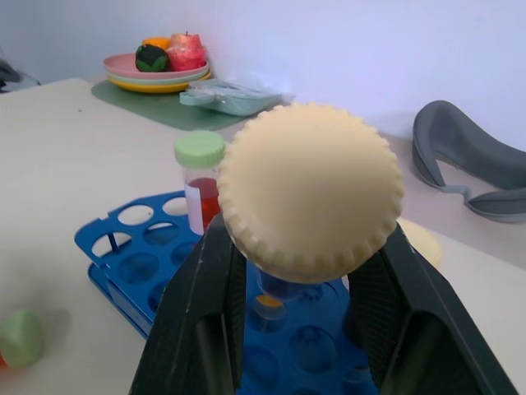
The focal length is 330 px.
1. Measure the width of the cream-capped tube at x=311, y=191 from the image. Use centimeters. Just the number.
3.7
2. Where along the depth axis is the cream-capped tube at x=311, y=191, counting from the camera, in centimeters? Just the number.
6.3
